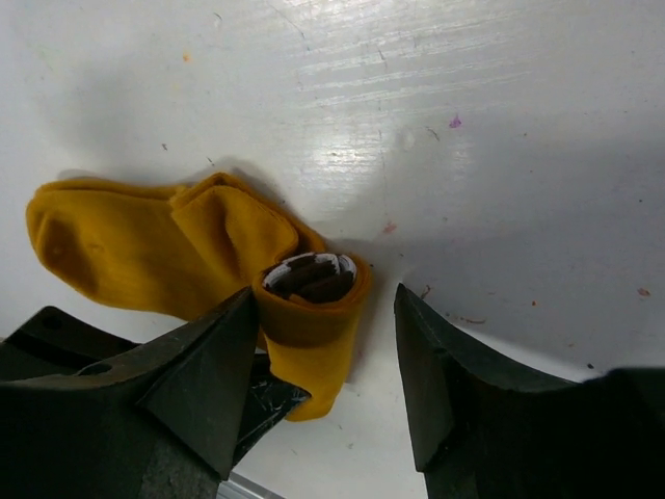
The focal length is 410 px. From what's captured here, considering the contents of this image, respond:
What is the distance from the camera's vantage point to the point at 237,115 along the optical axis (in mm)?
144

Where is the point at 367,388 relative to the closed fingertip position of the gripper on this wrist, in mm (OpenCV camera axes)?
(18, 47, 40)

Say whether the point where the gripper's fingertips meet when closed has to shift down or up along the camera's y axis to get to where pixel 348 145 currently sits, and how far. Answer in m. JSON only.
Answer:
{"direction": "up", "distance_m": 0.051}

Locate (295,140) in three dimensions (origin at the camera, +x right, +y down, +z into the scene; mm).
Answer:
(-15, -36, 138)

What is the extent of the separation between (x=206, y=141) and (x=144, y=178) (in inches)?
2.05

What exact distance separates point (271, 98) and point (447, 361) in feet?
0.324

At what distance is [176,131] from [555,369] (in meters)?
0.165

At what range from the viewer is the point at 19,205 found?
0.282 m

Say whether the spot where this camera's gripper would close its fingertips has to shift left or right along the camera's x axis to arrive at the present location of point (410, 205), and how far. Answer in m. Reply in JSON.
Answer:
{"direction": "right", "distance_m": 0.027}

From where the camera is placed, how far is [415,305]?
122mm

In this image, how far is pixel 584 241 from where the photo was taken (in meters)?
0.108

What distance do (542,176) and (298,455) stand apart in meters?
0.236

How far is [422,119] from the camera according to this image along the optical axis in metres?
0.113

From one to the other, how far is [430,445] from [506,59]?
89mm

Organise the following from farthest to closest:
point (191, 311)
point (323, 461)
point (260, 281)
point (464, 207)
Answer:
point (323, 461) > point (191, 311) > point (260, 281) > point (464, 207)

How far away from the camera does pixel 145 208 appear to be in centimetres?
18.9

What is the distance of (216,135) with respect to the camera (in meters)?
0.155

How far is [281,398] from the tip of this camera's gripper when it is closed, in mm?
52

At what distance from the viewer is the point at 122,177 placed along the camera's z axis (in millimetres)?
201

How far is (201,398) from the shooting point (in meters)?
0.088

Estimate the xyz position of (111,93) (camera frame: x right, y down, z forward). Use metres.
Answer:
(-0.098, -0.066, 0.172)

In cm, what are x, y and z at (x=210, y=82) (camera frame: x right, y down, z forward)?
(-4.6, -5.8, 14.3)

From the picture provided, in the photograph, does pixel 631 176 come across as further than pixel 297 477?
No

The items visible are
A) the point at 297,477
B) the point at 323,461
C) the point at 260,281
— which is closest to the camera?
the point at 260,281

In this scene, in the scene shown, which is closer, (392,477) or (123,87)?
(123,87)

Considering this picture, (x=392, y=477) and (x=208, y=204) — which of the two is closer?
(x=208, y=204)

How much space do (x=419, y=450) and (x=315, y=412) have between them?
0.292ft
